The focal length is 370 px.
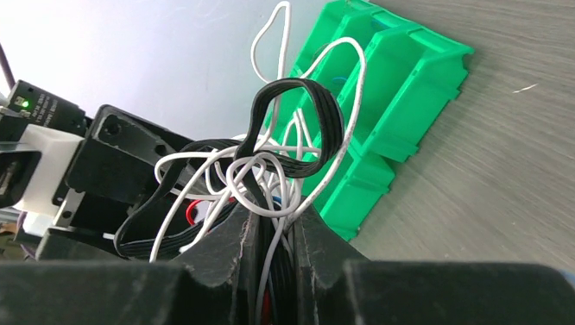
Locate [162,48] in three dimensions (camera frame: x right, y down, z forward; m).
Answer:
(-0.257, -0.234, 0.760)

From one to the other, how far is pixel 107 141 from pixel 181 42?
0.582 meters

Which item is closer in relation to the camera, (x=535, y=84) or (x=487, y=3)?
(x=535, y=84)

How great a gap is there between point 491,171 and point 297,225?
0.376 meters

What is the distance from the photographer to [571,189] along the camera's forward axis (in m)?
0.335

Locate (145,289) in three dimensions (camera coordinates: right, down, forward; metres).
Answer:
(-0.013, 0.011, 0.033)

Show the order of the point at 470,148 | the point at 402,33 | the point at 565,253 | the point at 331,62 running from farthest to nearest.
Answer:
the point at 331,62
the point at 402,33
the point at 470,148
the point at 565,253

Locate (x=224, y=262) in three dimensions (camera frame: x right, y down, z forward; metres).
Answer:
(-0.013, 0.021, 0.077)

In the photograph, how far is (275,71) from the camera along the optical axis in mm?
843

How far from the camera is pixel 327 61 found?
660 mm

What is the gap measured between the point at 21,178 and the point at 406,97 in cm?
40.3

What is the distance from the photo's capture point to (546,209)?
0.349m

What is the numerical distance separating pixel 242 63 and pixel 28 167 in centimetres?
62.4

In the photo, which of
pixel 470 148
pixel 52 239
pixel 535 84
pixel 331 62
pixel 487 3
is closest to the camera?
pixel 52 239

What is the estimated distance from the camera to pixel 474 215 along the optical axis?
0.413m

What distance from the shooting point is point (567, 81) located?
36.4cm

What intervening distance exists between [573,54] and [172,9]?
2.161ft

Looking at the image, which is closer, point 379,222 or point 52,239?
point 52,239

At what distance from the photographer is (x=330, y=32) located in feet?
2.480

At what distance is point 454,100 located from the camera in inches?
18.98

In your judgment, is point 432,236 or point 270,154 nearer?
point 270,154

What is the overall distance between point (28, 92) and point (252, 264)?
0.285 m

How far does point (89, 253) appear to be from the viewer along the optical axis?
243 mm
